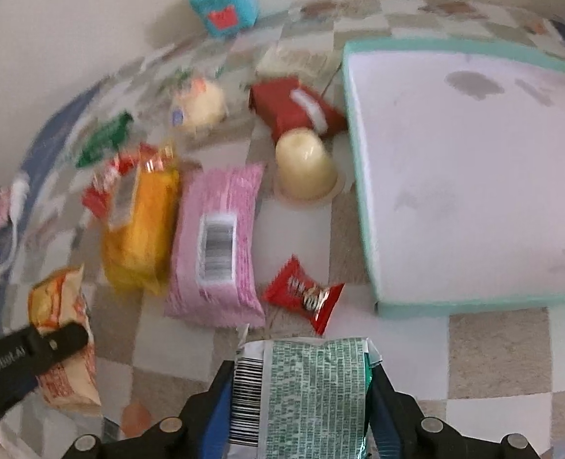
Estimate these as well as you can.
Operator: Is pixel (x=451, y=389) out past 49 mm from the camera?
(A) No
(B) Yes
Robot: (B)
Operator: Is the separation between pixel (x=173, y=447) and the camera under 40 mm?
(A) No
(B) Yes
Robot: (A)
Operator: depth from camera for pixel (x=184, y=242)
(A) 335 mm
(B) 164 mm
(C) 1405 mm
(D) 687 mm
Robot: (B)
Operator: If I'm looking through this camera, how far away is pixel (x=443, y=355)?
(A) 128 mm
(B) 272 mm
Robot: (A)
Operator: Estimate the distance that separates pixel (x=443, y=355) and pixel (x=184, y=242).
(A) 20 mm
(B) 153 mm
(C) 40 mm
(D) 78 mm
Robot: (B)
